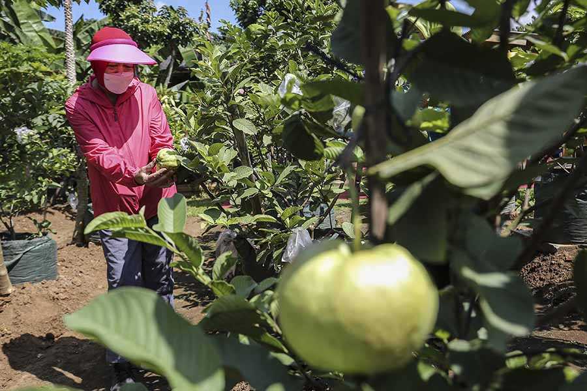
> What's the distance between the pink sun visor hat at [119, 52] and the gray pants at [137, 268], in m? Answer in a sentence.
As the crow flies, the pink sun visor hat at [119, 52] to the gray pants at [137, 268] is 0.839 meters.
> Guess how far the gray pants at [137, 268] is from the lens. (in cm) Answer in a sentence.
The distance from the camera to the gray pants at [137, 268] is 302.3 centimeters.
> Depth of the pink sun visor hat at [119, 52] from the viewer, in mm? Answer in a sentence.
The depth of the pink sun visor hat at [119, 52] is 2808 millimeters.
